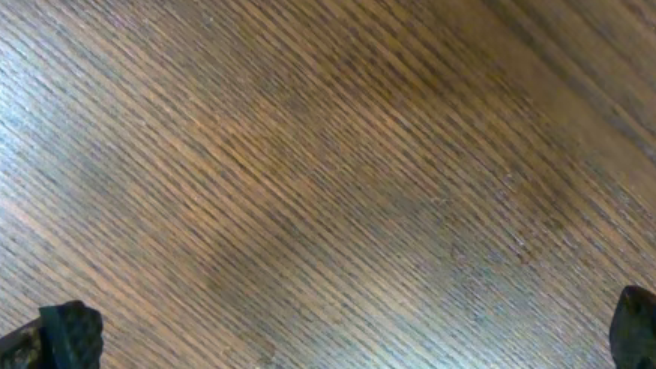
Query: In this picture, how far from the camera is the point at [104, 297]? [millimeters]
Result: 123 millimeters or so.
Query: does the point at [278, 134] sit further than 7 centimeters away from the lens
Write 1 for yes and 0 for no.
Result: 1
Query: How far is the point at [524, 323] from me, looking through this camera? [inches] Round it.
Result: That's 5 inches.
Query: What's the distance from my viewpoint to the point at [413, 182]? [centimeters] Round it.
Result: Roughly 11 centimeters from the viewpoint.
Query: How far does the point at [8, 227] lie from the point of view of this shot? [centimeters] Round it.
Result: Estimated at 12 centimeters.
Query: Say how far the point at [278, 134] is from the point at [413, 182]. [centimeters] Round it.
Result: Straight line: 3 centimeters.
